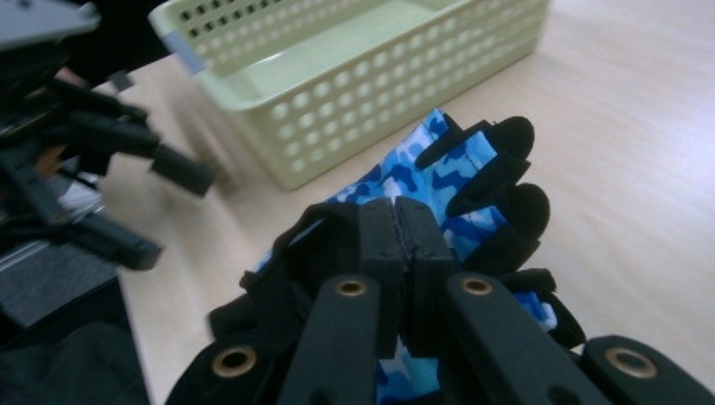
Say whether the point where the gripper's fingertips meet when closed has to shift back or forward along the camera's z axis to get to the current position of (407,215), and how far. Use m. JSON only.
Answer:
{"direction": "back", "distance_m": 0.023}

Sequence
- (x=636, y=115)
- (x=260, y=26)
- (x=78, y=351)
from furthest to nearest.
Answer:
(x=260, y=26) > (x=78, y=351) > (x=636, y=115)

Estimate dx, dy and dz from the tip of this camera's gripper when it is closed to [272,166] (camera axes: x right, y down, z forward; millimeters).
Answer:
(-67, -31, 139)

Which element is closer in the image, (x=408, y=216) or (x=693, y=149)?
(x=408, y=216)

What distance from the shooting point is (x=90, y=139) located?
21.7 cm

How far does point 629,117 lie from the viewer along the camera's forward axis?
268 millimetres

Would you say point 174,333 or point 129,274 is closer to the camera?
point 174,333

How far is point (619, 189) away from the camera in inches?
9.06

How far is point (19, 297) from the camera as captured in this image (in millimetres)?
1023

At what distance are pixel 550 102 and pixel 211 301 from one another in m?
0.29

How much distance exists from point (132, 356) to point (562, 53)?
1.494ft

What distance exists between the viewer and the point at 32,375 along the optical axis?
0.992 ft

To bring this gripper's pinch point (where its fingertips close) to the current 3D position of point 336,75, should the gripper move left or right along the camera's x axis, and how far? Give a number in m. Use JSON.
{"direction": "left", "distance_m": 0.021}

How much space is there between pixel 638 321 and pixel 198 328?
235mm

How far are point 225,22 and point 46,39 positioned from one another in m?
0.20

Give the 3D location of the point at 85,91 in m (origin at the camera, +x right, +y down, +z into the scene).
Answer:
(-0.166, -0.067, 0.222)

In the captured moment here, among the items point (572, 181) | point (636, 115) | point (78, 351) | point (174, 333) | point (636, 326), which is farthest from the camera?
point (78, 351)

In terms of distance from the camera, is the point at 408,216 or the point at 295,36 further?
the point at 295,36

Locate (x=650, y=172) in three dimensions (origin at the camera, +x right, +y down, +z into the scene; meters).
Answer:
(0.190, -0.019, 0.235)

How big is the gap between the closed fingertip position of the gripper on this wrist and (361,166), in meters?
0.17

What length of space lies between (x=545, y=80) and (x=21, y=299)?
135.9cm

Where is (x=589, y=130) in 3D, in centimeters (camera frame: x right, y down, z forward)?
(17.0, -5.2, 26.6)

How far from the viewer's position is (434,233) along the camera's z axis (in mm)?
81

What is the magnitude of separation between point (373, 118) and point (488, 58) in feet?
0.38

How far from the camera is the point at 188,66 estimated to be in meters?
0.24

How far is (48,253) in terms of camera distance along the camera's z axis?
1.11 metres

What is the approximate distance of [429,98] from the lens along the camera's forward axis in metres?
0.29
